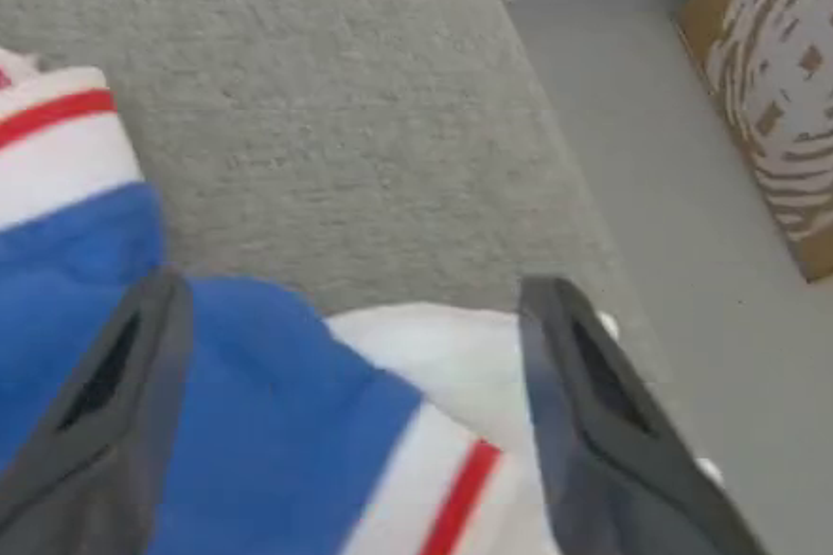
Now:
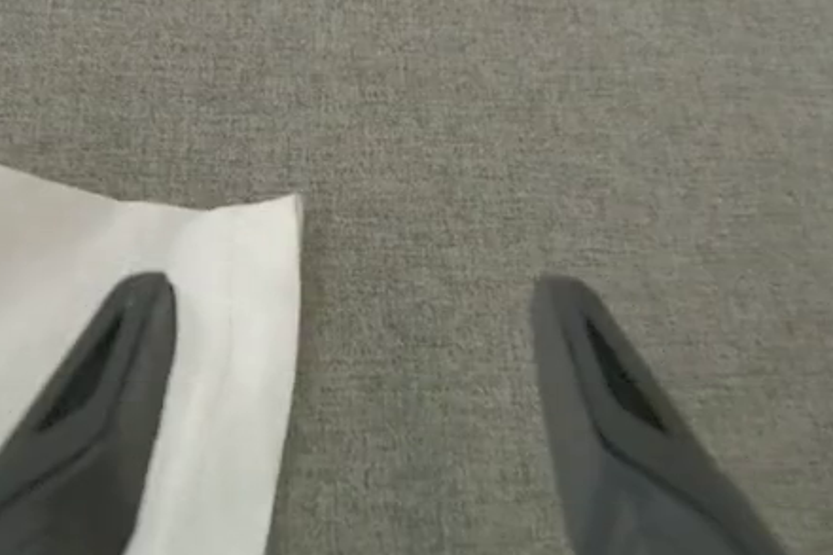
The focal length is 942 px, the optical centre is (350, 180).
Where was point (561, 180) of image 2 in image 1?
out of view
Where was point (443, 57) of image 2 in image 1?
out of view
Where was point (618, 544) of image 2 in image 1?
on the gripper
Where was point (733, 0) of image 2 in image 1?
out of view
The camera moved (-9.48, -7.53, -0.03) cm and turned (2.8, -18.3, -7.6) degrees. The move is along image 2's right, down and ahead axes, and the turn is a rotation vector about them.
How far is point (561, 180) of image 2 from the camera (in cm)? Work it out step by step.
Same point in image 1: out of view, so can't triangulate
Estimated depth: about 20.9 cm
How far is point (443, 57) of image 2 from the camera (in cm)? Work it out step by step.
Same point in image 1: out of view, so can't triangulate
Estimated depth: about 22.5 cm
